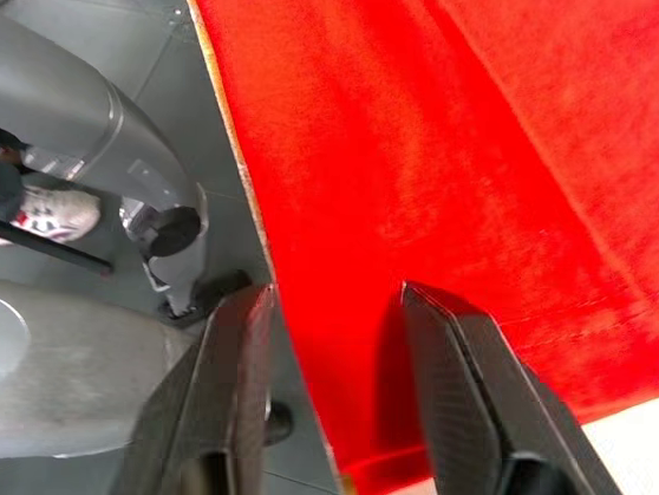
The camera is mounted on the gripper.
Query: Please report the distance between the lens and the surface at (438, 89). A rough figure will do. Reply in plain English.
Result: It's about 132 mm away.
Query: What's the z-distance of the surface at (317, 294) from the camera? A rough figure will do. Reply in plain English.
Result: Roughly 107 mm.
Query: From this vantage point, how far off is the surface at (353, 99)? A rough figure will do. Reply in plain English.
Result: It's about 129 mm away.
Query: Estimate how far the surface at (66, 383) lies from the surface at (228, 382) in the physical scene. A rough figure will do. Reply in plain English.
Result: Around 224 mm, point to point.
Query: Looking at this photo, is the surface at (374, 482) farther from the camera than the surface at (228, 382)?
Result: Yes.
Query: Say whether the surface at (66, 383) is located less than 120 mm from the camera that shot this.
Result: No.
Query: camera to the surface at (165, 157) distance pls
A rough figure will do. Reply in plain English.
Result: About 466 mm.
